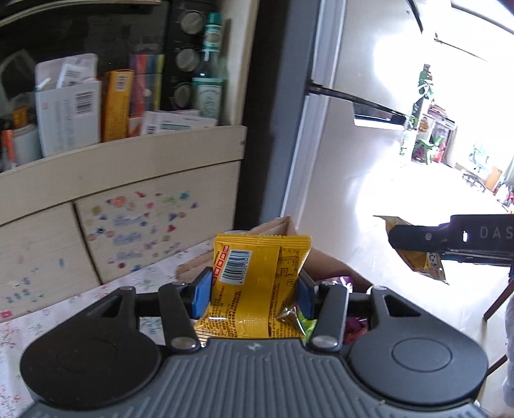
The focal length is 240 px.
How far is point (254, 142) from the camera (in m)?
0.46
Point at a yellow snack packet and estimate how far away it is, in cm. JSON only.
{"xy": [254, 270], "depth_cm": 13.4}
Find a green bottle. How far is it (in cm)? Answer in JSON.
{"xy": [209, 76], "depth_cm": 32.6}
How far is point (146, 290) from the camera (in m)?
0.32
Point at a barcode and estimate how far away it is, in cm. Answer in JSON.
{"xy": [234, 270], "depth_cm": 13.5}
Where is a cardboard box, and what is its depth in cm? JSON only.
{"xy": [116, 82], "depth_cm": 22.2}
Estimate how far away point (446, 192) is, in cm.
204.0
